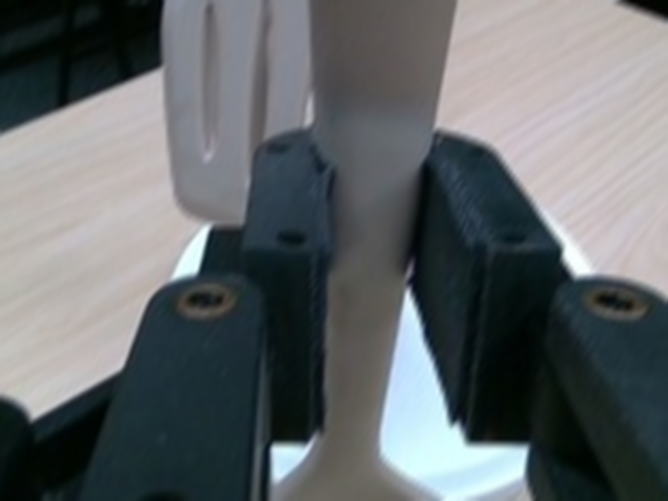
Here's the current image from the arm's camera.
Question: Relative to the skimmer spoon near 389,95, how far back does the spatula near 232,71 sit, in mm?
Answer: 125

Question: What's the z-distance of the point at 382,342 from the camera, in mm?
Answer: 116

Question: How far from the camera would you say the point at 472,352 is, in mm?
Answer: 85

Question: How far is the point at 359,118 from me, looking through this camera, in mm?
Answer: 91

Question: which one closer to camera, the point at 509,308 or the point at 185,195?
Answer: point at 509,308

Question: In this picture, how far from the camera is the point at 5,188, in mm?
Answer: 434

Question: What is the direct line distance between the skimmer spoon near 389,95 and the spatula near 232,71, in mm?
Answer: 135

